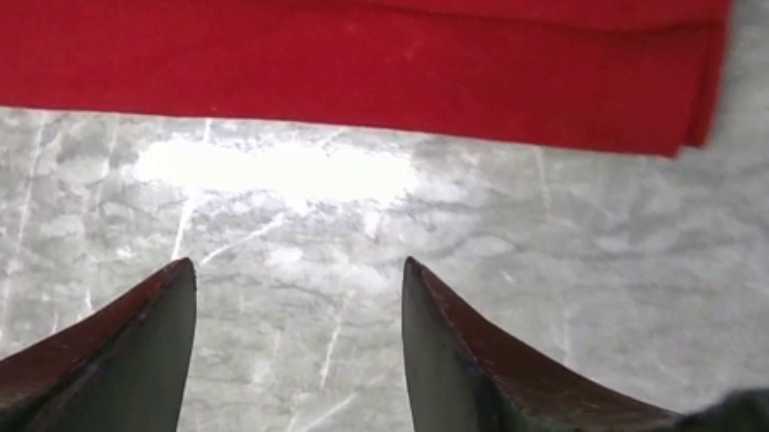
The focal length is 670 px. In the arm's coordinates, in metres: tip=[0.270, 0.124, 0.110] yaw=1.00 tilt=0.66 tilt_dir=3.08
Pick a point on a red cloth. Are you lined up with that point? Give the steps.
Red cloth: at (542, 2)
Spot straight below the gripper: (407, 166)
Error right in the image ~ 0.040 m
Error up in the image ~ 0.056 m
Image right, in the arm's axes = (cos(yaw), sin(yaw)) = (cos(1.00), sin(1.00)) = (0.540, 0.841)
Image up, in the arm's axes = (-sin(yaw), cos(yaw)) = (-0.841, 0.540)
Move = error right * image right + error up * image up = 0.040 * (0.540, 0.841) + 0.056 * (-0.841, 0.540) = (-0.025, 0.064) m
New position = tip + move = (0.270, 0.124) + (-0.025, 0.064) = (0.245, 0.188) m
Length of the move = sqrt((-0.025)**2 + 0.064**2) = 0.069 m
Lined up (within 0.02 m)? 0.069 >= 0.02, so no
